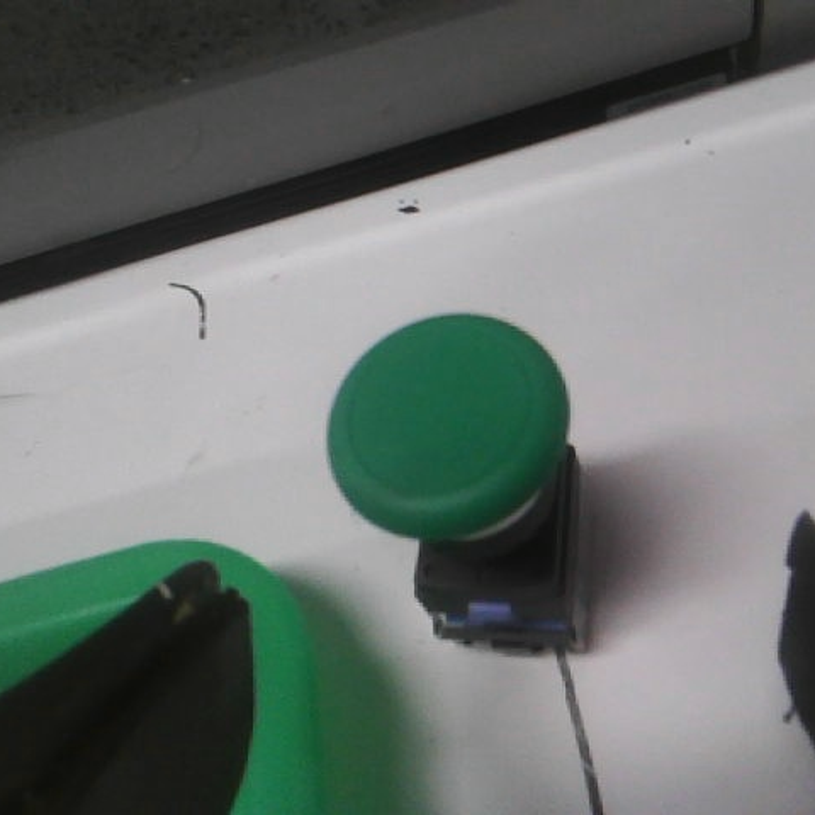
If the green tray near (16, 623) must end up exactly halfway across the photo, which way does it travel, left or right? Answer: Right.
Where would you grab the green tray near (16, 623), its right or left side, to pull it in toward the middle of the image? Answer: Right.
